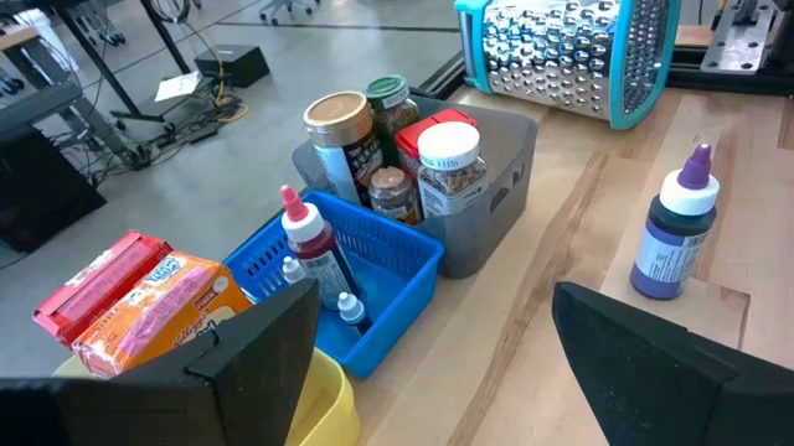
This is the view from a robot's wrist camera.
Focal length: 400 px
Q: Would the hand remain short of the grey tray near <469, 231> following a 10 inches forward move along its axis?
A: no
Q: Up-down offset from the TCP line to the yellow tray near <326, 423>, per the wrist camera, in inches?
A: down by 4.5
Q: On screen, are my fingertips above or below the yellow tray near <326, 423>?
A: above
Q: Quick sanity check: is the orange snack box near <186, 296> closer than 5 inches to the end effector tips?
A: no
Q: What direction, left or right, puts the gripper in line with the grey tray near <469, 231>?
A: right
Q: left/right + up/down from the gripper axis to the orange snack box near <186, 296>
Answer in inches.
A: left by 4.9 and down by 2.1
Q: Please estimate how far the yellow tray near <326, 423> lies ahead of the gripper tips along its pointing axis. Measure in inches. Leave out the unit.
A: 2.6
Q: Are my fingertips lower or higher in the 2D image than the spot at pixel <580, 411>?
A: higher
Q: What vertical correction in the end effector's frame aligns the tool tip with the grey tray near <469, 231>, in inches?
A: down by 2.0
